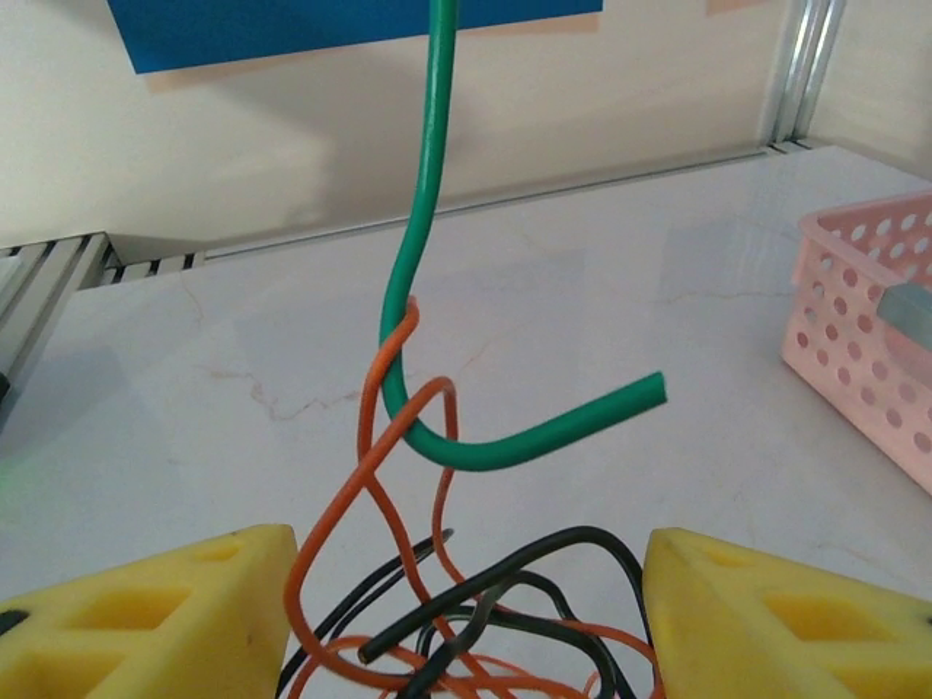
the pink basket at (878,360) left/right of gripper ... right
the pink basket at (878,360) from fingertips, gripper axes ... right 177 mm, down 42 mm, forward 150 mm
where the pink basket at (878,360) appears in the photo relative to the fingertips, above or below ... above
